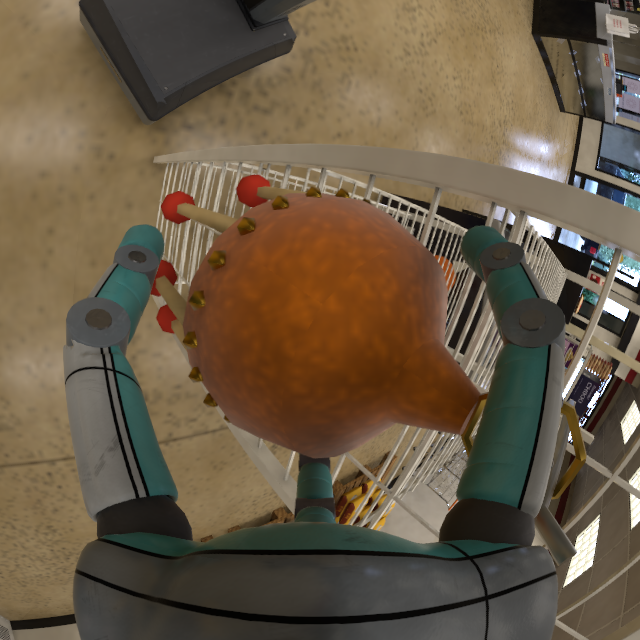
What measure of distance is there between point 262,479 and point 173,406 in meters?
1.089

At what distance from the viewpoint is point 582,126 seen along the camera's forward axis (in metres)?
4.200

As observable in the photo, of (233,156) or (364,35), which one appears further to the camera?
(364,35)

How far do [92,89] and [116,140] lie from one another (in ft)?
0.662

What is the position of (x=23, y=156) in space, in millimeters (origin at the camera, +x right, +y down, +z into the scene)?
(-889, -490, 547)

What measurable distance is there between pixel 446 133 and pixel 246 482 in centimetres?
271.8

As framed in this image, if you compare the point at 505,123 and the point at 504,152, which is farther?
the point at 504,152

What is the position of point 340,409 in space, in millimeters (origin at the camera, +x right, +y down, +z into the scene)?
(7, 29, 98)

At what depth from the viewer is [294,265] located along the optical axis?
0.306ft

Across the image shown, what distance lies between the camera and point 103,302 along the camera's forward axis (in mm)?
69

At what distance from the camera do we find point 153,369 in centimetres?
117.9

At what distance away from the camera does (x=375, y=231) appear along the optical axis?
0.341 feet

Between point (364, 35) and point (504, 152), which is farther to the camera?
point (504, 152)

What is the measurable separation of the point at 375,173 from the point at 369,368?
7.11 inches

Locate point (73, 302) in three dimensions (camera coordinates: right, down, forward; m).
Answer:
(-0.855, -0.061, 0.856)

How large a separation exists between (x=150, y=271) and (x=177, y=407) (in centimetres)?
145.4

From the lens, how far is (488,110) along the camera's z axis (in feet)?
6.194

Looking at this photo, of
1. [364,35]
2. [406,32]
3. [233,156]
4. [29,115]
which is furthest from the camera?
[406,32]

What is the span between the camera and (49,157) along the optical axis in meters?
0.610

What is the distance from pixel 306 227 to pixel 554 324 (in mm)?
78

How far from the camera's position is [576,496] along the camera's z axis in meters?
4.061

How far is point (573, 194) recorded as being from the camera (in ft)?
0.388

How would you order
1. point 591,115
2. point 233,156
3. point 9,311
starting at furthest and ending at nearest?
point 591,115, point 9,311, point 233,156
